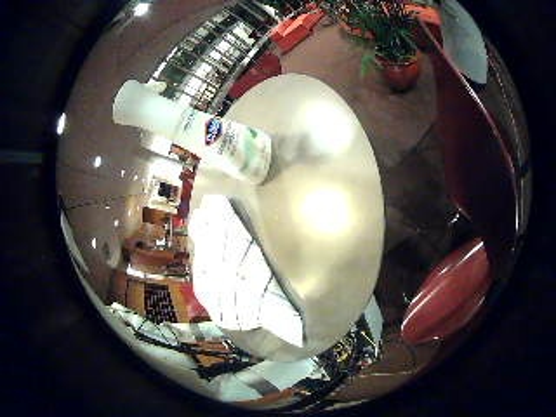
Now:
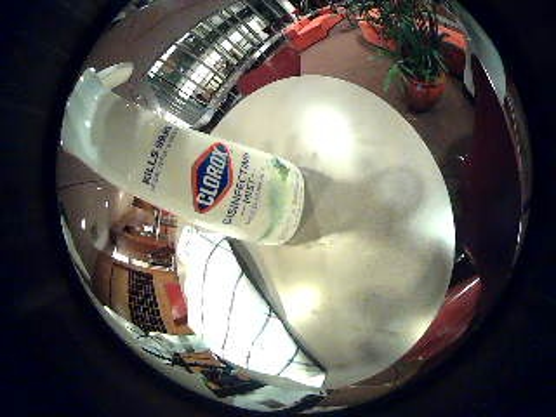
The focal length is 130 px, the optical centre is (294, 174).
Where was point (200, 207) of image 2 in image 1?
[207, 143]
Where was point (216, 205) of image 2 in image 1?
[214, 143]
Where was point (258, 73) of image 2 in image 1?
[247, 78]
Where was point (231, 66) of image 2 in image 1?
[223, 75]
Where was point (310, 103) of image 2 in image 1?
[277, 95]
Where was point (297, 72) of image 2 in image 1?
[280, 72]
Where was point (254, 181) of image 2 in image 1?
[234, 134]
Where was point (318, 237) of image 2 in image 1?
[279, 172]
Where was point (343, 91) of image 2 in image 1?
[296, 81]
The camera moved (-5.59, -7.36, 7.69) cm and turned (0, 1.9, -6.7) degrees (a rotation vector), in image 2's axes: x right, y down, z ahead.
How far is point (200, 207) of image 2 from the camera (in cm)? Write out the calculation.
In image 1: (207, 143)
Lens distortion: too large to triangulate
Depth ≈ 6.6 cm
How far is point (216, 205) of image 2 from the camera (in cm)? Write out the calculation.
In image 1: (214, 143)
Lens distortion: too large to triangulate
Depth ≈ 7.3 cm
